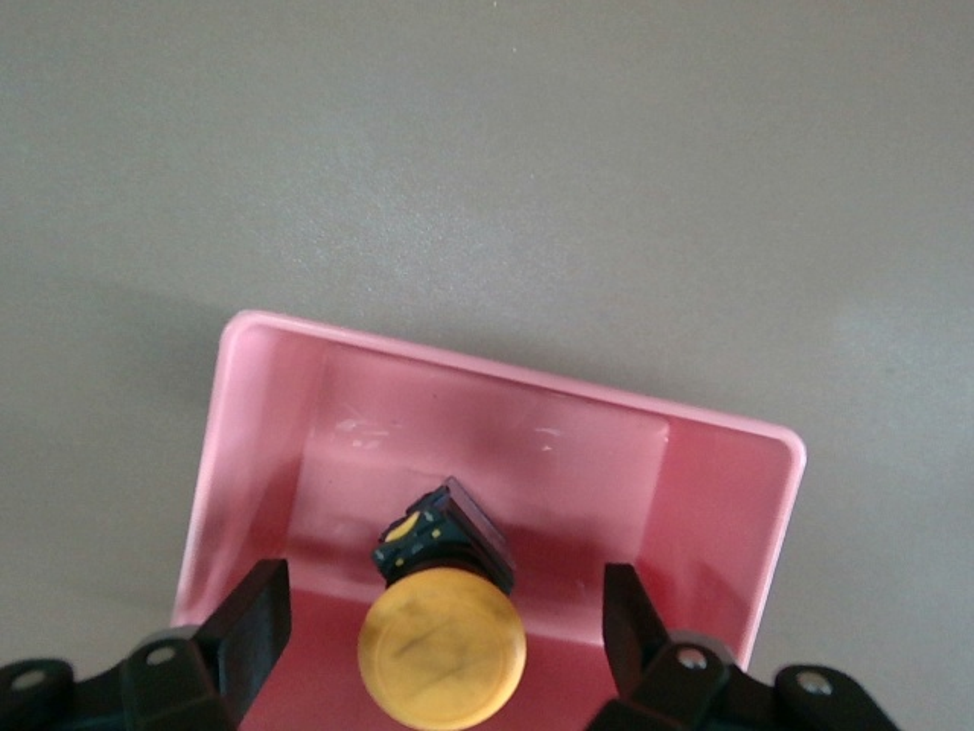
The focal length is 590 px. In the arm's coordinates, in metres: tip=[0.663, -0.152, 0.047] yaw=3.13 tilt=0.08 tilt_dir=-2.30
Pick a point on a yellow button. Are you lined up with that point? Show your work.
Yellow button: at (443, 648)
Spot straight below the gripper: (452, 582)
Offset right in the picture ≈ -0.002 m
Offset up in the picture ≈ -0.002 m
Picture right, in the arm's axes = (cos(yaw), sin(yaw)) = (cos(3.13), sin(3.13)) = (-1.000, 0.012)
Picture up, in the arm's axes = (-sin(yaw), cos(yaw)) = (-0.012, -1.000)
Move = offset right × picture right + offset up × picture up = -0.002 × (-1.000, 0.012) + (-0.002) × (-0.012, -1.000) = (0.002, 0.002) m
Target = tip + move = (0.663, -0.152) + (0.002, 0.002) = (0.665, -0.150) m
Distance to move = √(0.002² + 0.002²) = 0.003 m
Lined up (within 0.02 m)? 0.003 < 0.02, so yes
